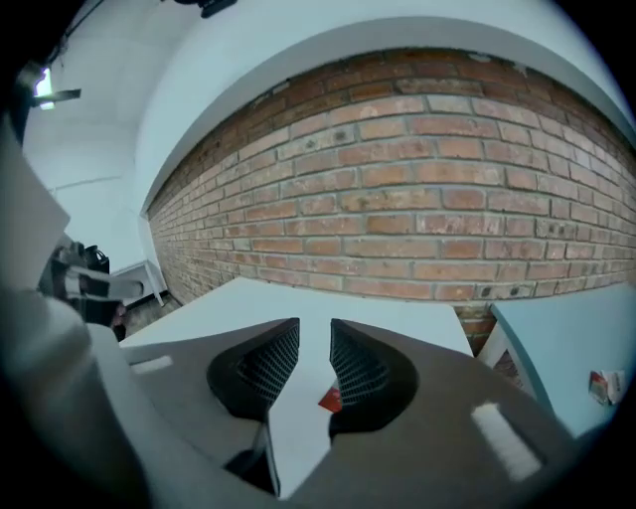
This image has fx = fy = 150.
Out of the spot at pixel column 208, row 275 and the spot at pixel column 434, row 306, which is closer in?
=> spot at pixel column 434, row 306
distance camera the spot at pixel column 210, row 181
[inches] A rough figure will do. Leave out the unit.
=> 22
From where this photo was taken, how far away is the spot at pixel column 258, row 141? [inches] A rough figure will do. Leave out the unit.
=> 16
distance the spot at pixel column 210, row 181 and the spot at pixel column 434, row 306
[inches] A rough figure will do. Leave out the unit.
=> 38
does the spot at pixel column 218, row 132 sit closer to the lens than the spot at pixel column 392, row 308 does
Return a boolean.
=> false
